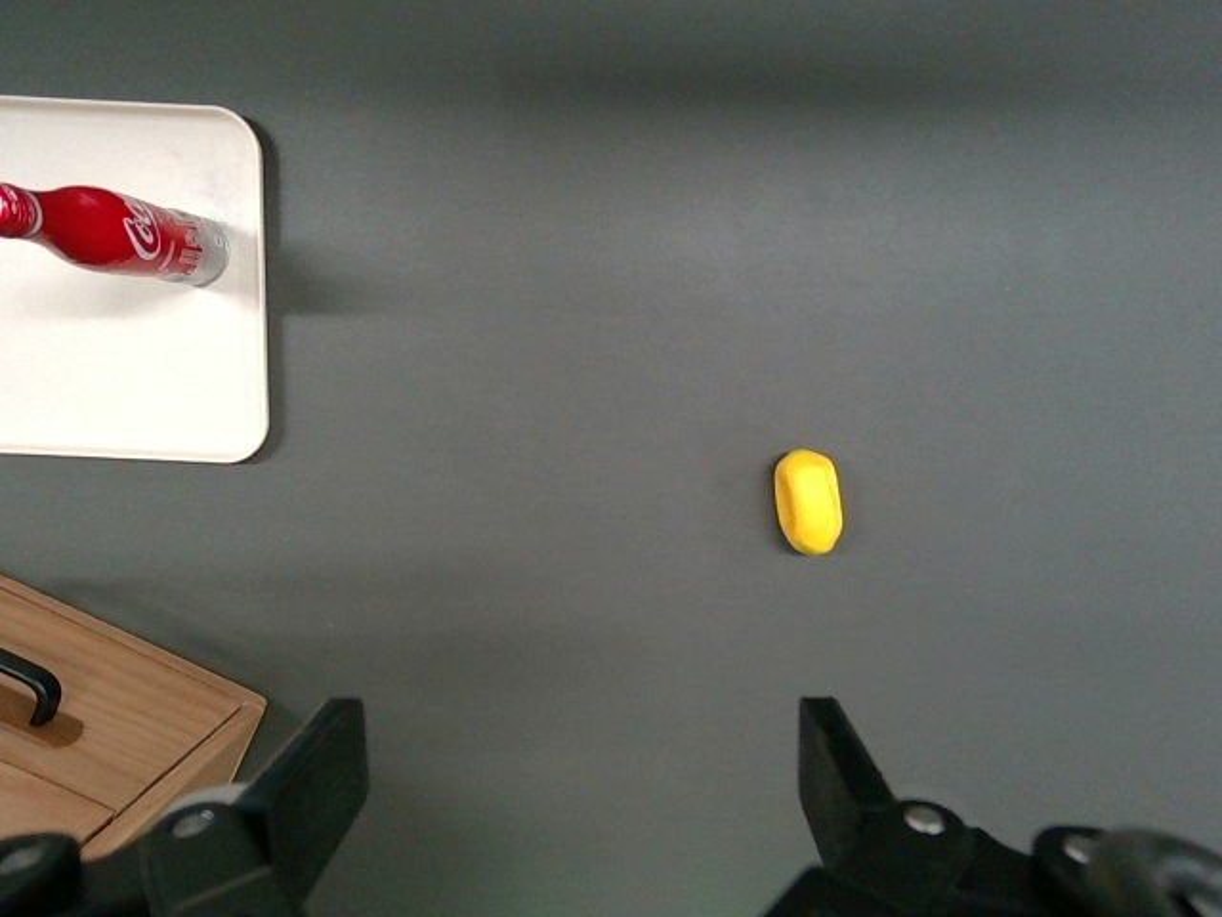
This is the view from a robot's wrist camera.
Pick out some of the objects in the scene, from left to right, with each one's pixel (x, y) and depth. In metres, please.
- red bottle: [90, 228]; 0.435 m
- white tray: [92, 363]; 0.579 m
- wooden box: [138, 726]; 0.521 m
- yellow block: [806, 482]; 0.548 m

